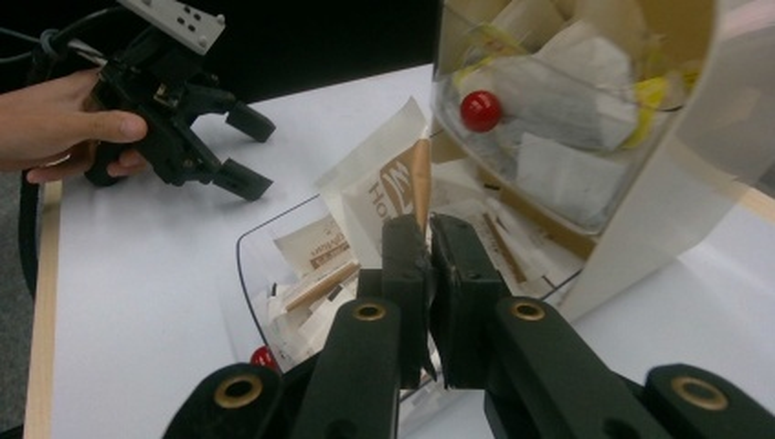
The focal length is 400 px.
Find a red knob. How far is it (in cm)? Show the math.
Position in the image: (479, 110)
Opposite edges: (459, 110), (501, 110)
Span in the image = 501 − 459 = 42 px
Real span ≈ 1.7 cm
Distance from the camera = focal length × real span ÷ span in the image = 400 × 1.7 ÷ 42 = 16.2 cm
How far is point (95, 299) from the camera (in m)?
0.25
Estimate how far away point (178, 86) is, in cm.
28.7
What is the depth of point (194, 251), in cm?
28.1
